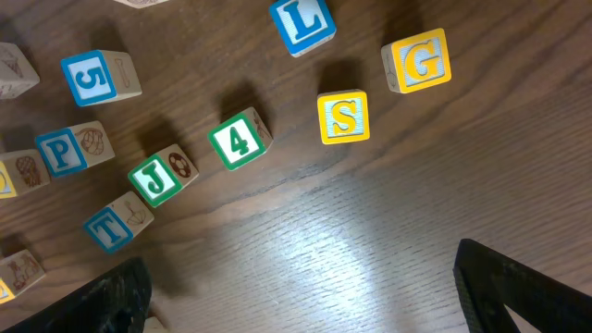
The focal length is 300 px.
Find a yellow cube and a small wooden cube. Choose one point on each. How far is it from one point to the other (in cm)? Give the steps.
Yellow cube: pixel (342, 105), depth ≈ 18.2 cm
Small wooden cube: pixel (99, 70), depth ≈ 18.8 cm
Difference across the image ≈ 15.5 cm
Depth difference = 18.8 - 18.2 = 0.6 cm
Total distance = √(difference across the image² + depth difference²) = √(15.5² + 0.6²) = 15.5 cm
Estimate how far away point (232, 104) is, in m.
0.22
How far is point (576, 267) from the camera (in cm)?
23.4
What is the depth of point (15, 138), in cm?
23.9
